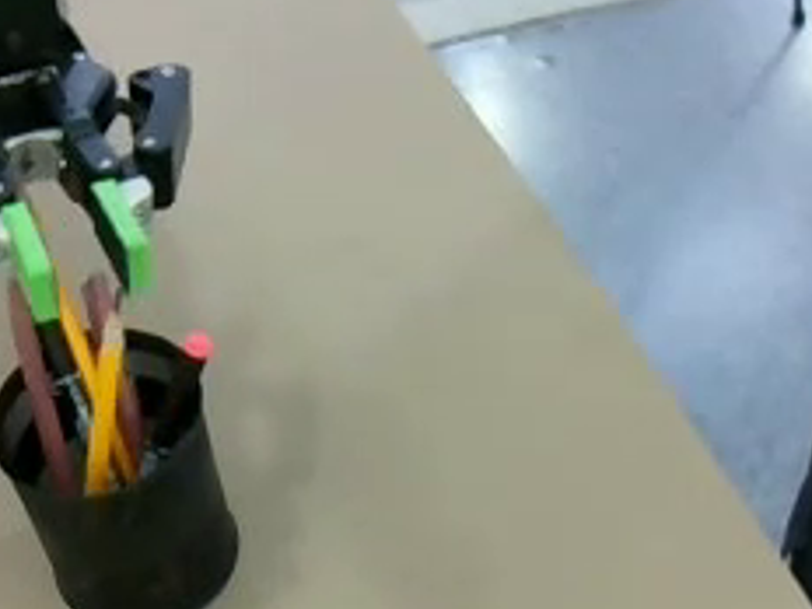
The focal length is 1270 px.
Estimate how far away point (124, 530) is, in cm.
46.9
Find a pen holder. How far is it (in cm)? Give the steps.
Pixel: (141, 558)
Edges: (33, 518), (213, 459)
Size in the image = sqrt((213 - 33)^2 + (518 - 459)^2) = 189 px
Physical size ≈ 7.2 cm
Depth = focal length * physical size / size in the image = 1270 * 7.2 / 189 = 48.4 cm
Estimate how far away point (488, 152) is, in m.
0.690
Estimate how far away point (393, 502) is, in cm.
55.7
